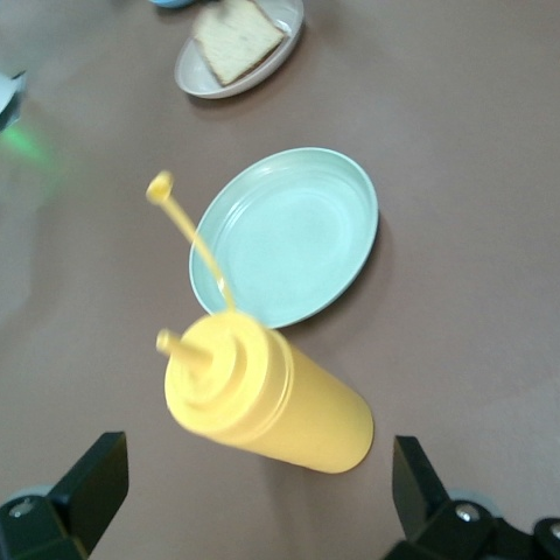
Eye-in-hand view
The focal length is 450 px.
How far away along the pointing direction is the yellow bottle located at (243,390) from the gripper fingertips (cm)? About 4.8 cm.
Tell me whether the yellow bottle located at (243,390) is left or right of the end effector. Left.
